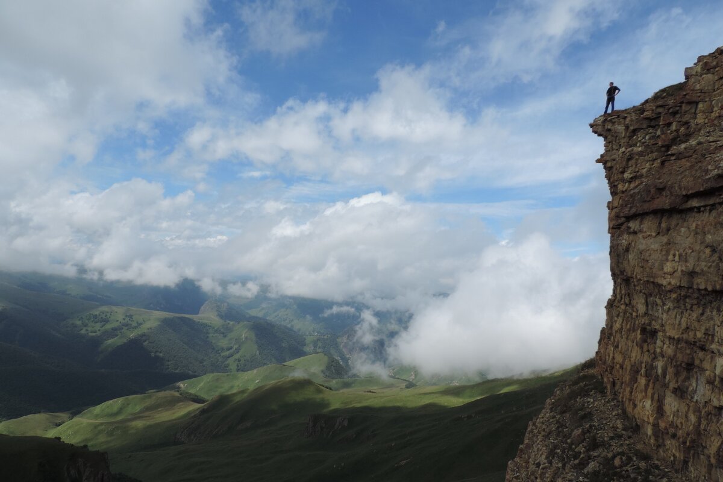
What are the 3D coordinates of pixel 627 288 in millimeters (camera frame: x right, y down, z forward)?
(19306, 3476, 29828)

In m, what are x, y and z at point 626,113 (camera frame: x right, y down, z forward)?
(18.92, -9.10, 29.36)

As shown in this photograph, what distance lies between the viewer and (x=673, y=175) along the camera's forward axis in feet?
77.2

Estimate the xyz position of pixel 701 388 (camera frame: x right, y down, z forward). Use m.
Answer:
(16.67, 7.25, 20.14)

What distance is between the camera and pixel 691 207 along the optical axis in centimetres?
2198

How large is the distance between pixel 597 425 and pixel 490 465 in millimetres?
55797

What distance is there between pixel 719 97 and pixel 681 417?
17.8 m

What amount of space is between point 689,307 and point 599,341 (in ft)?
51.3

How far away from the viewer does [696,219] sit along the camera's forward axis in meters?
21.7

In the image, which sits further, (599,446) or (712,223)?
(599,446)

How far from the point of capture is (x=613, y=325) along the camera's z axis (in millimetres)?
32812

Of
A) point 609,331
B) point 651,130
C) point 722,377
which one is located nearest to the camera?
point 722,377

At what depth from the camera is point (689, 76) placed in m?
24.7

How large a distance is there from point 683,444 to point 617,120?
21.3m

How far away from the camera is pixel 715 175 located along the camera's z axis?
20.2 meters

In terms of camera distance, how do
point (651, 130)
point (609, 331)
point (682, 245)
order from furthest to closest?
point (609, 331) > point (651, 130) > point (682, 245)

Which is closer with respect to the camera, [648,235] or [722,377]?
[722,377]

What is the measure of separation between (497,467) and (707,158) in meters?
69.1

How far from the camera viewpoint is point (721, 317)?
19328mm

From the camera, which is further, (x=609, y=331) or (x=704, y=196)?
(x=609, y=331)

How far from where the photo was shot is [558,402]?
34.7m

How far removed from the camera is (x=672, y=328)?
22.8 metres

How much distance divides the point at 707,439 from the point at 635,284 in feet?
35.5
